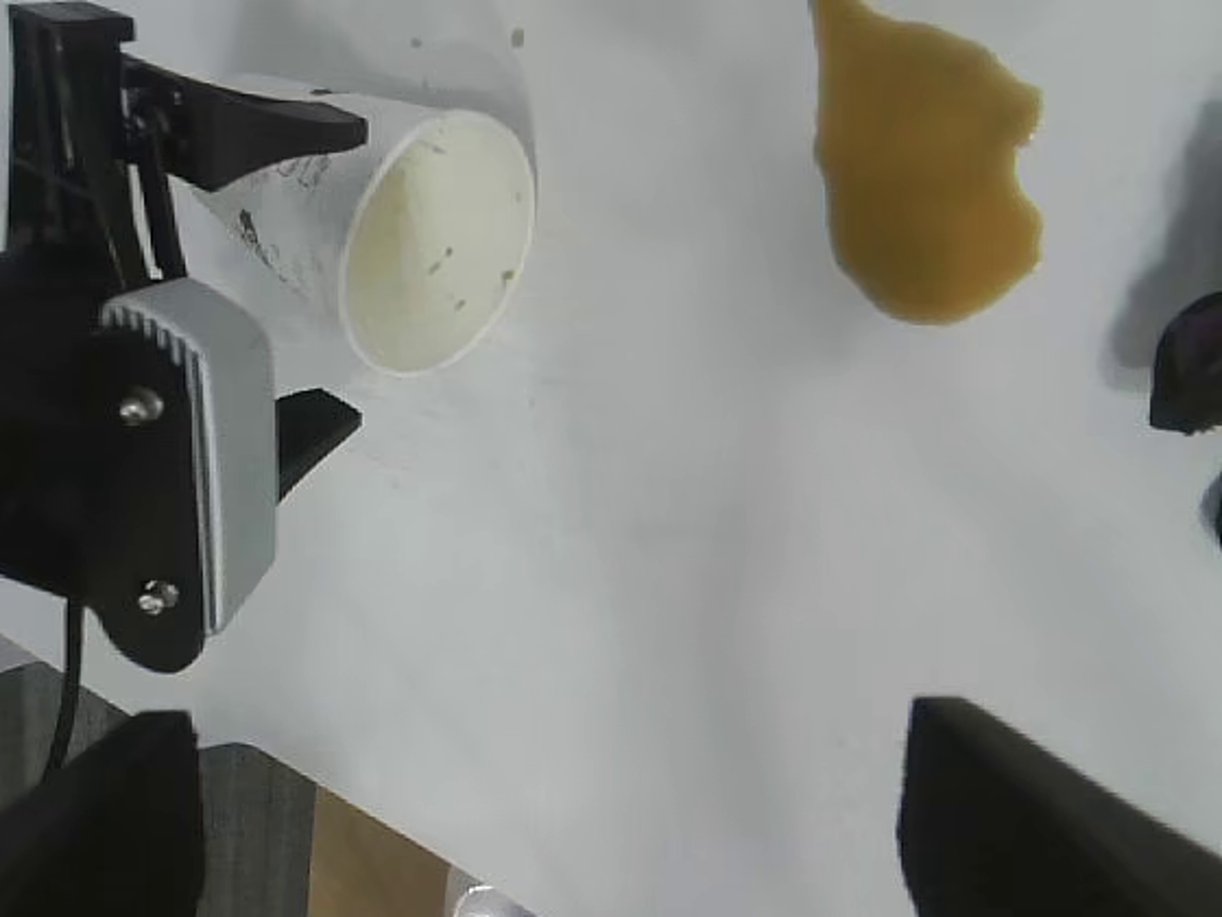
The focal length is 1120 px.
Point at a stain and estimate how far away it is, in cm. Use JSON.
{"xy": [928, 121], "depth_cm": 31.0}
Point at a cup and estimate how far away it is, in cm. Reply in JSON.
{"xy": [420, 197], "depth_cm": 37.1}
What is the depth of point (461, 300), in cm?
40.7
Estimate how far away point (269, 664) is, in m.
0.480
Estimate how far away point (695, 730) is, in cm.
37.7
